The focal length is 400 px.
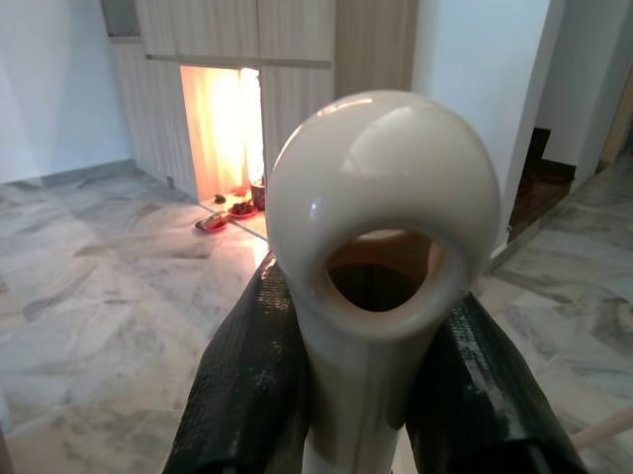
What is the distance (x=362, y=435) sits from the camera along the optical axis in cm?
7.5

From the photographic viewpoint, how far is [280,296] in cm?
6.9

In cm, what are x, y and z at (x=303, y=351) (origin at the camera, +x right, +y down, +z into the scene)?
(-0.3, 1.9, 6.5)

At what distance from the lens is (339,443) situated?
78mm

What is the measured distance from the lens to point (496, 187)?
0.206ft

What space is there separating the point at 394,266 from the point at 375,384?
0.019 m

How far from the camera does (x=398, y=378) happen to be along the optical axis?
0.064 m

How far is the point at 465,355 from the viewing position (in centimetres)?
6.5

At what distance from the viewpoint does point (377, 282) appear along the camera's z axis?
65mm

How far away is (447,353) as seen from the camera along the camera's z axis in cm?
6.8

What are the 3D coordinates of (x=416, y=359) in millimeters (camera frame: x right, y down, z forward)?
(15, 19, 63)

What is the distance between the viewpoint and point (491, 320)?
7.1 centimetres

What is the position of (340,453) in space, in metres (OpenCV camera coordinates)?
(0.004, 0.044, 0.081)
